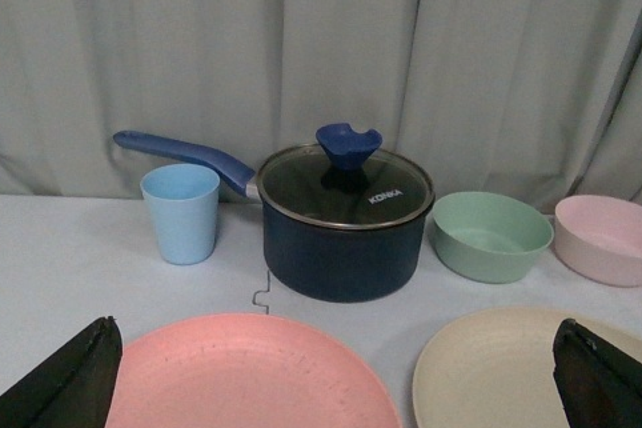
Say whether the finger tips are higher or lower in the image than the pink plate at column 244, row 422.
The finger tips are higher in the image.
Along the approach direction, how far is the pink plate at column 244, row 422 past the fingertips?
That'd be 7.0 inches.
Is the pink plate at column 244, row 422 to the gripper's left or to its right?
From what I can see, left.
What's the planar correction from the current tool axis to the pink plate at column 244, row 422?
You'd move 1.3 inches left and 10.0 inches down.
